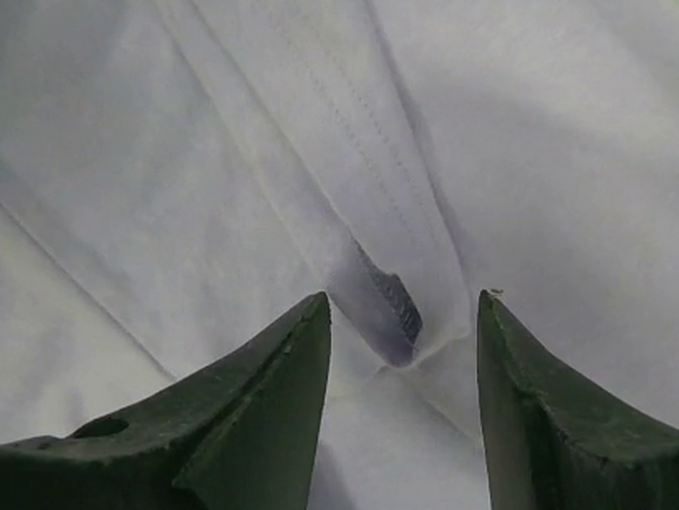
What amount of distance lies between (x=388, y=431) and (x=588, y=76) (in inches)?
4.53

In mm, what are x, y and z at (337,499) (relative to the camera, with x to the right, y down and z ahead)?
(0, 74, 202)

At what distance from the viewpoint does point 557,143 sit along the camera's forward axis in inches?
6.55

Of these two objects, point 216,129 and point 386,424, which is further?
point 386,424

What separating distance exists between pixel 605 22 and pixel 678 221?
0.058 m

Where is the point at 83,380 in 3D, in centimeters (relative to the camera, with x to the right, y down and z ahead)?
(-6.9, 3.4, 18.9)

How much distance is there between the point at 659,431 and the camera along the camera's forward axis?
0.231 feet

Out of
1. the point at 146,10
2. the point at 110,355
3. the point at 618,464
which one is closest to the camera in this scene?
the point at 618,464

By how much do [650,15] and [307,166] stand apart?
0.097 metres

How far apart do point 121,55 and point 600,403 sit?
5.53 inches

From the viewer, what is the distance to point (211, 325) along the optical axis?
0.182 m

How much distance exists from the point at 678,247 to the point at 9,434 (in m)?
0.193

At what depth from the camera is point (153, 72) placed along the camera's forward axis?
168mm

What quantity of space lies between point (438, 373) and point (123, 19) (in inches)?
4.89

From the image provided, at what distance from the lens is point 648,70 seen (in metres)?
0.159

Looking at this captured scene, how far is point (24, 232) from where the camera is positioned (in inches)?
6.98

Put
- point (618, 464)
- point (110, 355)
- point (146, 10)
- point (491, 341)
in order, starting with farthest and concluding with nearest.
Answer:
point (110, 355) → point (146, 10) → point (491, 341) → point (618, 464)

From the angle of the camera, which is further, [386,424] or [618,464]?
[386,424]

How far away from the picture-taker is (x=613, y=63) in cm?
16.0

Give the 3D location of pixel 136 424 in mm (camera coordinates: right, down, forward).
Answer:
(-24, 20, 81)

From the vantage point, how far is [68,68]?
0.168 meters

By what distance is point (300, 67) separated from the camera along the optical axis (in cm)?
16.1

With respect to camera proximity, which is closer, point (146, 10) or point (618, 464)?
point (618, 464)
